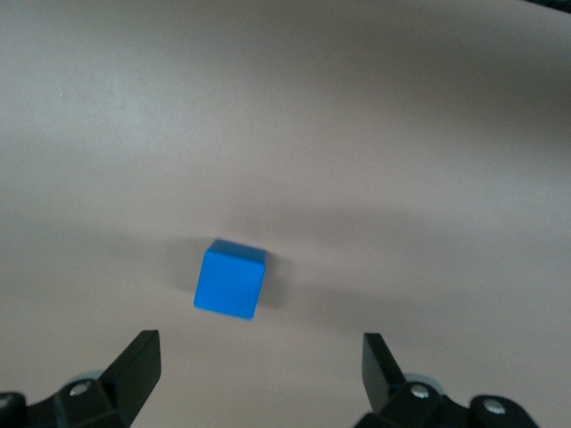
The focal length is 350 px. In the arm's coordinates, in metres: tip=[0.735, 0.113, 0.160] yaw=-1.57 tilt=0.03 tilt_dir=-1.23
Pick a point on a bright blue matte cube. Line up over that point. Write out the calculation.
Bright blue matte cube: pixel (233, 269)
Going straight down, the gripper lands at: (270, 259)
Offset right in the image ≈ -0.029 m
Offset up in the image ≈ 0.004 m
Image right, in the arm's axes = (cos(yaw), sin(yaw)) = (cos(-1.57), sin(-1.57)) = (0.001, -1.000)
Image up, in the arm's axes = (-sin(yaw), cos(yaw)) = (1.000, 0.001)
Move = offset right × image right + offset up × image up = -0.029 × (0.001, -1.000) + 0.004 × (1.000, 0.001) = (0.004, 0.029) m
Goal = tip + move = (0.735, 0.113) + (0.004, 0.029) = (0.739, 0.142) m
Distance to move = √(0.004² + 0.029²) = 0.029 m
Lined up before the move (within 0.02 m)? 0.029 ≥ 0.02, so no
